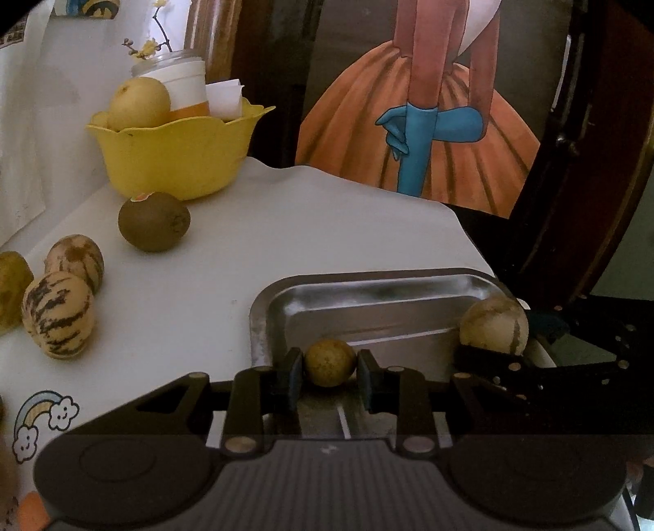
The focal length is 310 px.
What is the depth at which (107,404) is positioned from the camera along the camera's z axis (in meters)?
0.12

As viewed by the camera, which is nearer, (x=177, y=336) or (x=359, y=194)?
(x=177, y=336)

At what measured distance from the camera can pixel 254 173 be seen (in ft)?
1.25

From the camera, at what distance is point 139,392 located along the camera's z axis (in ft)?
0.43

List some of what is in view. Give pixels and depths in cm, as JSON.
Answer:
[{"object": "small round yellow-brown fruit", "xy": [330, 362], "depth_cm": 14.4}, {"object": "yellow bowl", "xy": [176, 155], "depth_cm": 22.8}, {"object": "white table covering", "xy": [286, 229], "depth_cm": 28.3}, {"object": "kiwi", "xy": [154, 221], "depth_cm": 20.0}, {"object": "metal tray", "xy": [262, 323], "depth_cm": 17.5}]

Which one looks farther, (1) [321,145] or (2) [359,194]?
(1) [321,145]

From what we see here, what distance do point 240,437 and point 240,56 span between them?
48.1cm

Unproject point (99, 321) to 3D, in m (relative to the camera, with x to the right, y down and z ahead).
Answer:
(-0.151, 0.025, 0.158)

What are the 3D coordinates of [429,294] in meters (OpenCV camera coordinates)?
(0.078, 0.009, 0.226)

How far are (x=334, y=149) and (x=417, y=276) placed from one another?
48.0cm

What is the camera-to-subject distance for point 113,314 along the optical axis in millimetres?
164

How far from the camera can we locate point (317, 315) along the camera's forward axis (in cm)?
19.9

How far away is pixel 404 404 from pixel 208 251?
0.20 meters

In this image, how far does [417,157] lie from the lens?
61.8 centimetres

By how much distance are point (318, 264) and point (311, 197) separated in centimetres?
13.4

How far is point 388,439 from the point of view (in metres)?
0.06

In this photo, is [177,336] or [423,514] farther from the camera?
[177,336]

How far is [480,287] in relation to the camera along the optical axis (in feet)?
0.76
